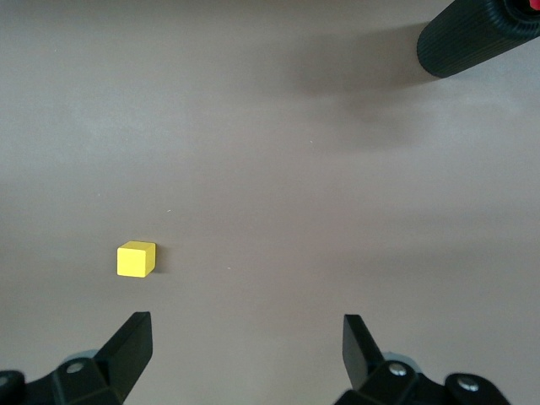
A gripper sweeps horizontally across the image from the left edge to the right edge. Which does it pass first, the block near (136,259) or the black ribbed cylinder near (473,31)?
a: the block
b: the black ribbed cylinder
a
Suppose the block near (136,259) is moved to where the black ribbed cylinder near (473,31) now sits. Which way does it go in the image, left or right?
a: right
b: left
a
If the photo is trimmed a little at a time from the bottom, which of the block near (136,259) or the black ribbed cylinder near (473,31) gets cut off first?
a: the black ribbed cylinder
b: the block
b
